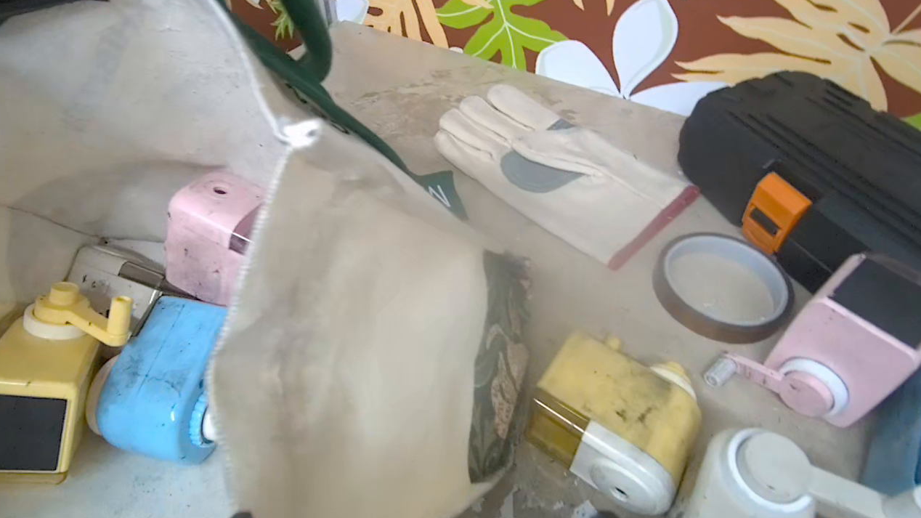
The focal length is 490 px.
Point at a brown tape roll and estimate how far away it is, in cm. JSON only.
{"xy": [721, 285], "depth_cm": 37.7}
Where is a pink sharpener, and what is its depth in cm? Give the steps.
Pixel: (213, 210)
Edges: (187, 292), (225, 172)
Apparent size = sqrt((225 - 187)**2 + (292 - 172)**2) = 126 px
True size ~ 7.6 cm
Distance from the camera = focal length * true size / apparent size = 490 * 7.6 / 126 = 29.6 cm
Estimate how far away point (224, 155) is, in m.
0.313
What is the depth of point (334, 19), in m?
0.765
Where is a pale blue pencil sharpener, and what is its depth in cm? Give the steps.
Pixel: (144, 406)
Edges: (147, 456), (161, 296)
Apparent size = sqrt((161 - 147)**2 + (456 - 296)**2) = 161 px
True size ~ 8.8 cm
Distance from the camera = focal length * true size / apparent size = 490 * 8.8 / 161 = 26.8 cm
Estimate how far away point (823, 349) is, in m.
0.282
